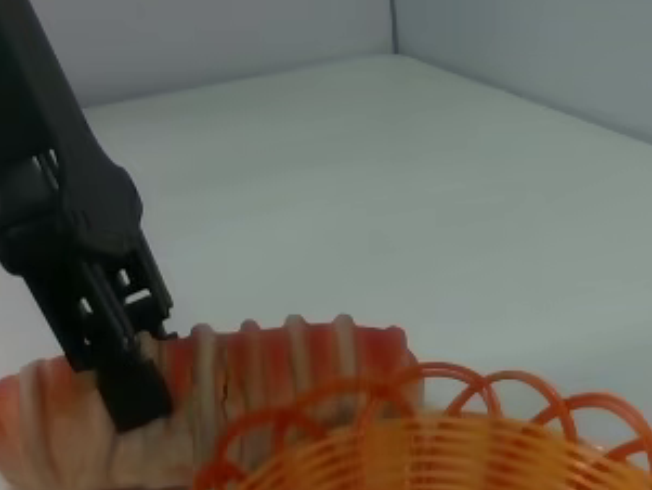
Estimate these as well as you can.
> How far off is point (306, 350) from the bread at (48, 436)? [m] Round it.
Close to 0.09m.
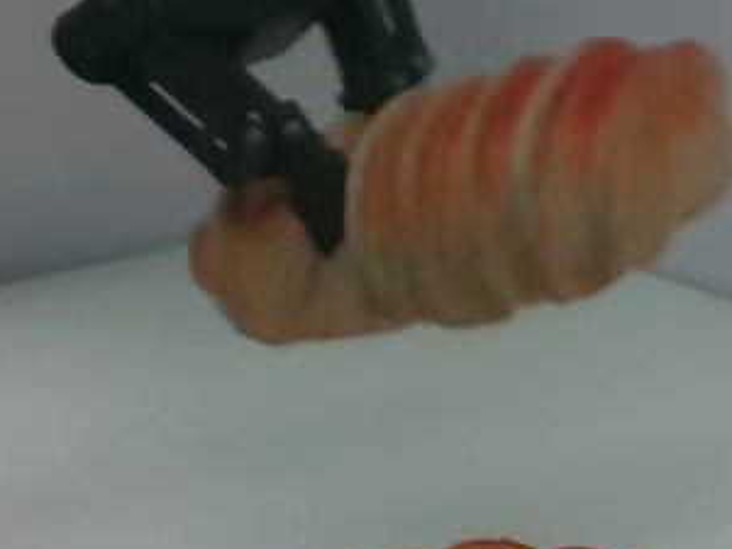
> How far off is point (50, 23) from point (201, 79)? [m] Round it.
Close to 0.62m.
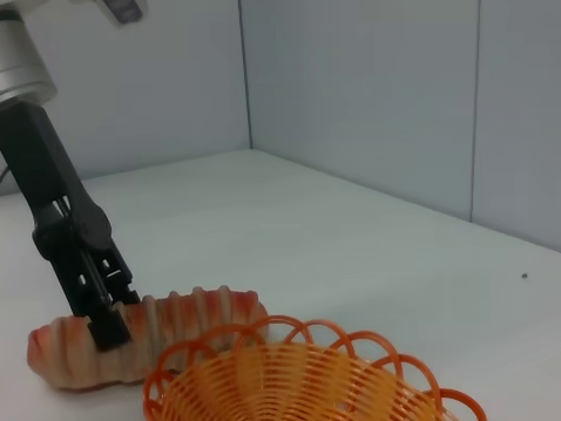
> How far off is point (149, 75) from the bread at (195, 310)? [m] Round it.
Close to 0.56m.
